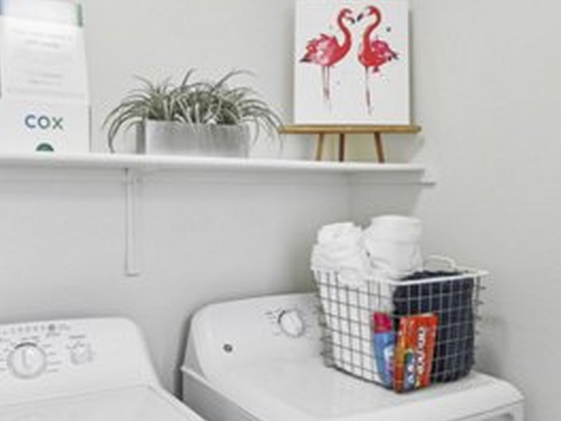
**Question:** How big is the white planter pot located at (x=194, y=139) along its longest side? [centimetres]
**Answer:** 24

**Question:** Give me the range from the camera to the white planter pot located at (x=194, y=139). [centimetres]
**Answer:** 148

